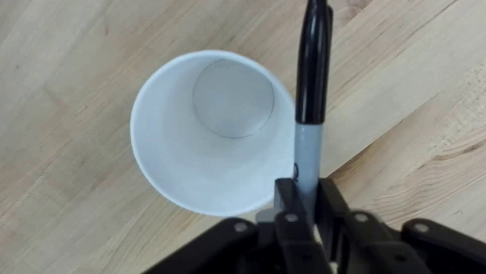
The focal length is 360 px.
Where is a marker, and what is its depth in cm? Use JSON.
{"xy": [314, 52], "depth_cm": 14.4}
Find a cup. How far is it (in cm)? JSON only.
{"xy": [212, 122], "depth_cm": 29.5}
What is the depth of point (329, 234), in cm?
14.3
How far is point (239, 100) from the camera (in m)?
0.286
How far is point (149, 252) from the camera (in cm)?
35.1
